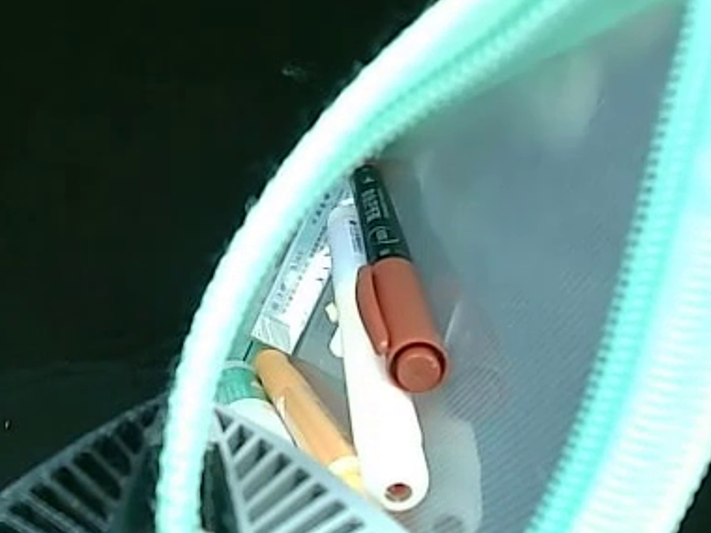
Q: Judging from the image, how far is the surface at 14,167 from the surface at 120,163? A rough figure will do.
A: approx. 4 cm
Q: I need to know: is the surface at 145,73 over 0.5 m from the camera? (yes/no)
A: no
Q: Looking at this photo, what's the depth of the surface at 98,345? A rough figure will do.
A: approx. 29 cm
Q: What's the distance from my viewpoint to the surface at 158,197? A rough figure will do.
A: approx. 29 cm
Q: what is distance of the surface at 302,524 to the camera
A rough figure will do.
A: approx. 10 cm
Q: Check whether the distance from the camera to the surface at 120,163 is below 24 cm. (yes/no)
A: no
